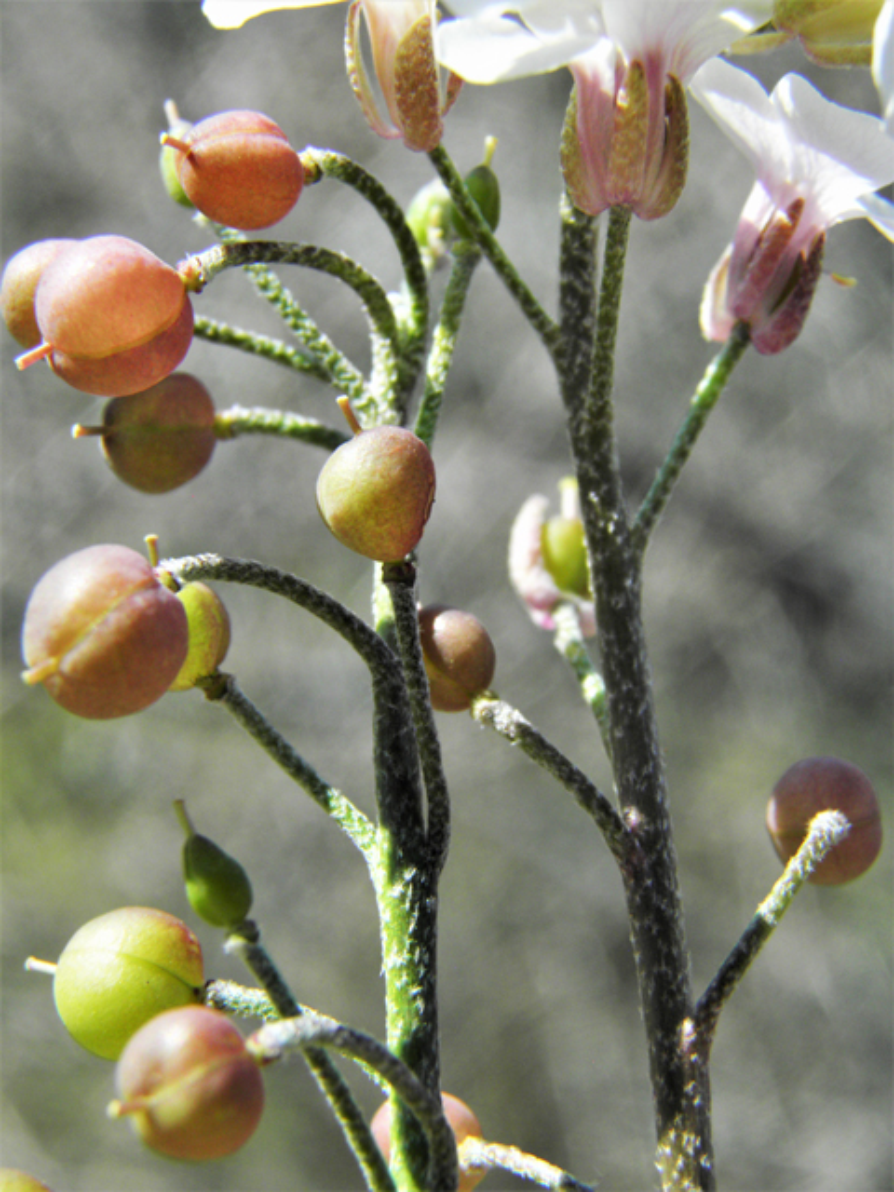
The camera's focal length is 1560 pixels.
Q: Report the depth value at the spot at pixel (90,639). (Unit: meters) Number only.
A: 0.049
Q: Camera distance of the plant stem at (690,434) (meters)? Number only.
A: 0.065
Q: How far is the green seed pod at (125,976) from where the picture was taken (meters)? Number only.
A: 0.054
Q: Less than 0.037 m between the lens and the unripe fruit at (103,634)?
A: nope
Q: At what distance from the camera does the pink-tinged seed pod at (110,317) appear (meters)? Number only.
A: 0.052
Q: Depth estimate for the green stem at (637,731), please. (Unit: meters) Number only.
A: 0.064
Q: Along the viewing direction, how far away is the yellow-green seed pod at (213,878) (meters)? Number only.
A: 0.055
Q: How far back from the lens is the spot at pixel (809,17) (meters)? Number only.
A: 0.060
